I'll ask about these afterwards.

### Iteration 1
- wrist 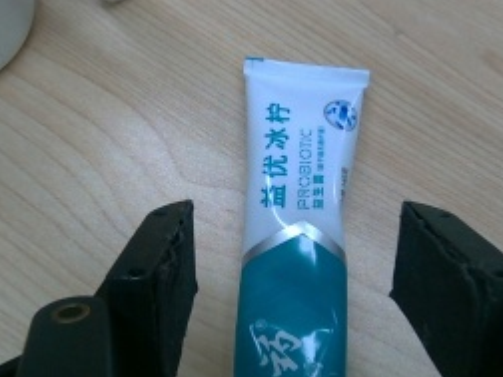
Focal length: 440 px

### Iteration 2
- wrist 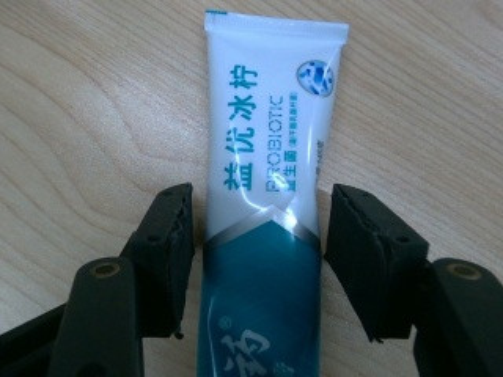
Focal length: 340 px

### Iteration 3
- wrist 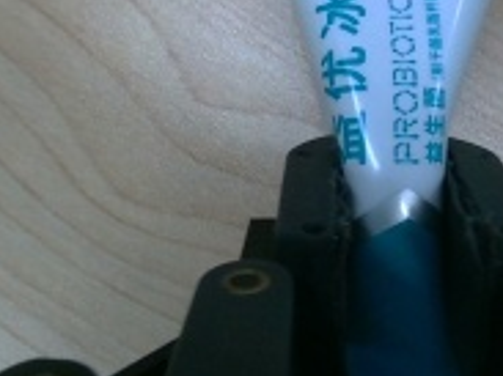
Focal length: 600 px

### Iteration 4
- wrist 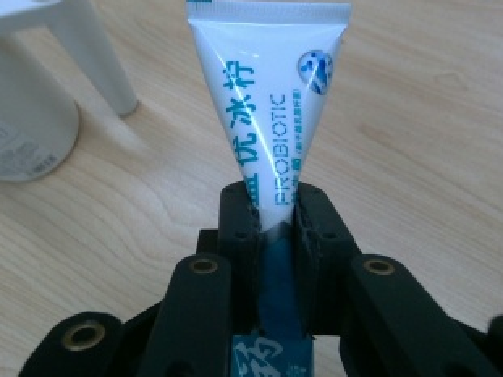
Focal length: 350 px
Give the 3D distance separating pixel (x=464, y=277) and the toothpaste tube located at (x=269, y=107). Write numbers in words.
one hundred seventy-four millimetres
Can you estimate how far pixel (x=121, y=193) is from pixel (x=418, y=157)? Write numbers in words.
one hundred eighty millimetres
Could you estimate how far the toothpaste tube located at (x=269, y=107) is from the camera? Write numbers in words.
eighty-three millimetres
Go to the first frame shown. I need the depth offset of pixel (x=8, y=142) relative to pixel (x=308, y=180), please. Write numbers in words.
twenty-one millimetres
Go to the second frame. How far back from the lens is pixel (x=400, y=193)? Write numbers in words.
one hundred seventeen millimetres
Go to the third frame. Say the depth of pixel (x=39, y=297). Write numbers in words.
one hundred twenty-eight millimetres
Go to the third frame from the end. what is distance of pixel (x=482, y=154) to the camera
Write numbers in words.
one hundred twenty millimetres
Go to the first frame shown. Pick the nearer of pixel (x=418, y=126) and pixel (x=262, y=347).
pixel (x=262, y=347)
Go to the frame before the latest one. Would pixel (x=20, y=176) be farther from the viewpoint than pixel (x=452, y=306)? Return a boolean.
true
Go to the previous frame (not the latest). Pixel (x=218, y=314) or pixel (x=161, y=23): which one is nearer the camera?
pixel (x=218, y=314)
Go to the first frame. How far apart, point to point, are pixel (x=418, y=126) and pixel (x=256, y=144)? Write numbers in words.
sixty-five millimetres
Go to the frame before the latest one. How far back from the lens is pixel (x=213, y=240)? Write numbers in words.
one hundred twenty-three millimetres
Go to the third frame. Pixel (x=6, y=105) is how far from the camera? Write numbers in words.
one hundred thirty millimetres
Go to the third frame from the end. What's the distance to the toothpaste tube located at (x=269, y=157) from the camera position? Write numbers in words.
ninety-eight millimetres
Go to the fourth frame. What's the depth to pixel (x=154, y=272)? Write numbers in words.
one hundred ninety-eight millimetres
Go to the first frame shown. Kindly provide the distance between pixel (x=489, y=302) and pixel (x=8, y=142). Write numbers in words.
one hundred sixty-two millimetres
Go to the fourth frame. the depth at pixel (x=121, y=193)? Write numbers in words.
two hundred eleven millimetres
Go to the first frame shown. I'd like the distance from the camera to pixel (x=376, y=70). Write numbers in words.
one hundred seventy millimetres
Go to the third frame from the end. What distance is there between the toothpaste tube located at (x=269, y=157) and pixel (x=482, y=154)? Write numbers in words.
seventy-six millimetres
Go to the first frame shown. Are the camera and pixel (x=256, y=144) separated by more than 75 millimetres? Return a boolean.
true
